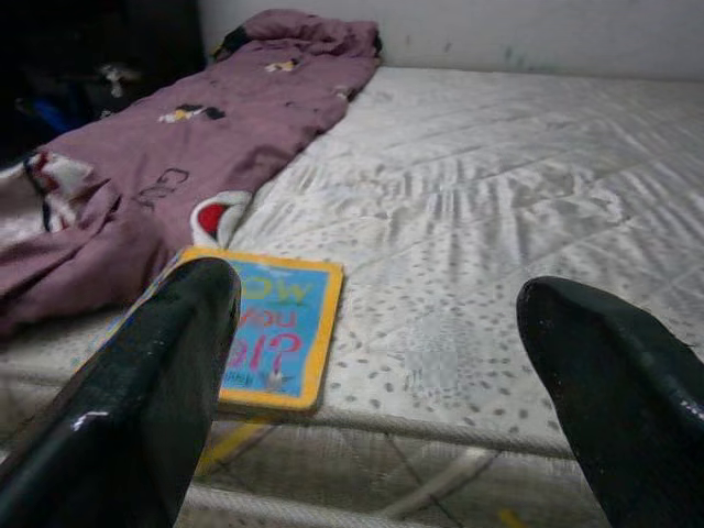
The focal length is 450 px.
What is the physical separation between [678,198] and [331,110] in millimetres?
621

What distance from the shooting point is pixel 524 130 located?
2.869ft

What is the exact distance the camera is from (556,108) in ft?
3.33

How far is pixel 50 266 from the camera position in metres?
0.36

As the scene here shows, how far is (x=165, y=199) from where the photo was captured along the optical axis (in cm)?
53.6

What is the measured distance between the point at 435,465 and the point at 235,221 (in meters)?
0.36

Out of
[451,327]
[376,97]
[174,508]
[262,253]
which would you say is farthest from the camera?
[376,97]

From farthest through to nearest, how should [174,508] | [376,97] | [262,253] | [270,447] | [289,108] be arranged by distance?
[376,97] → [289,108] → [262,253] → [270,447] → [174,508]

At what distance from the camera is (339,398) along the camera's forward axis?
0.33m

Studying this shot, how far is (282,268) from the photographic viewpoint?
452 millimetres

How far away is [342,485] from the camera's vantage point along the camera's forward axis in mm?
308

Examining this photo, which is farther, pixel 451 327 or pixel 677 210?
pixel 677 210

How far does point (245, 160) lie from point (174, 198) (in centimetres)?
13.2

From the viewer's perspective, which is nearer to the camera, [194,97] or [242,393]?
[242,393]

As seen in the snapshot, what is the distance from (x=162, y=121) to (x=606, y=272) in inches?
30.72

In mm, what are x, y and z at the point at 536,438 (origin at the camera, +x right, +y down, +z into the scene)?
(123, 118, 300)

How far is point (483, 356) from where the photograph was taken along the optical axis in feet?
1.18

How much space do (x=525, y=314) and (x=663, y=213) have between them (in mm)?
608

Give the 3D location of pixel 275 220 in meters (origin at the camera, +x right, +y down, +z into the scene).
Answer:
(-0.098, -0.054, 0.558)

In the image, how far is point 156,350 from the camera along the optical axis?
2.48 inches

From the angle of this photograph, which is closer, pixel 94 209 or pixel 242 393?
pixel 242 393

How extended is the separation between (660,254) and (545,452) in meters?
0.32

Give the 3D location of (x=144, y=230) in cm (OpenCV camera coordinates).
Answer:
(-19.9, -3.2, 42.5)
